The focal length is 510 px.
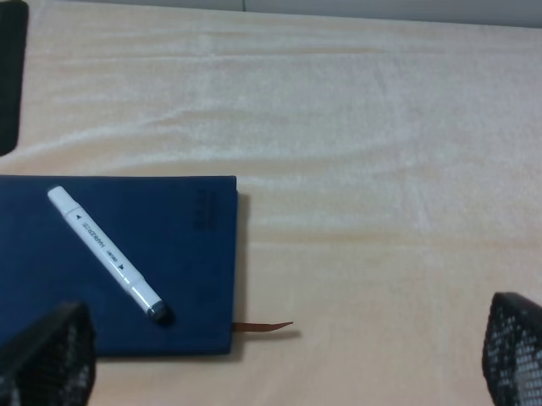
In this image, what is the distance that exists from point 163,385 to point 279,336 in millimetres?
87

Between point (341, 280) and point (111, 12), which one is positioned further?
point (111, 12)

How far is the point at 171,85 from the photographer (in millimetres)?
551

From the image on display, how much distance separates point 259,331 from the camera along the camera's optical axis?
37.2 cm

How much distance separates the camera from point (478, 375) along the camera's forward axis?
0.360m

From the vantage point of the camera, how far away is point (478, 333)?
1.246 ft

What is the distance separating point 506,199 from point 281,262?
210 mm

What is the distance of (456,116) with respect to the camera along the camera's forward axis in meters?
0.525

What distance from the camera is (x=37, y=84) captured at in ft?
1.796

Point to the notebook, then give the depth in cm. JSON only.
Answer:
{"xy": [186, 279], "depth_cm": 38.7}

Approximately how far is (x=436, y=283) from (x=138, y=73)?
0.376m

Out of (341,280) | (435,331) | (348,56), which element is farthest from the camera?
(348,56)

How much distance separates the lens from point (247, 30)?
61.5 centimetres

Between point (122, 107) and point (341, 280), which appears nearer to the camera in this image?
point (341, 280)

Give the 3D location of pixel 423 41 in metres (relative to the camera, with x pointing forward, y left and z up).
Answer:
(0.604, -0.174, 0.188)

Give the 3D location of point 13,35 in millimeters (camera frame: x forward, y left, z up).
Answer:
(593, 295, 191)

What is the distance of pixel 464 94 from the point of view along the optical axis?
1.793 feet

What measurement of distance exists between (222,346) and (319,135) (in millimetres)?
236
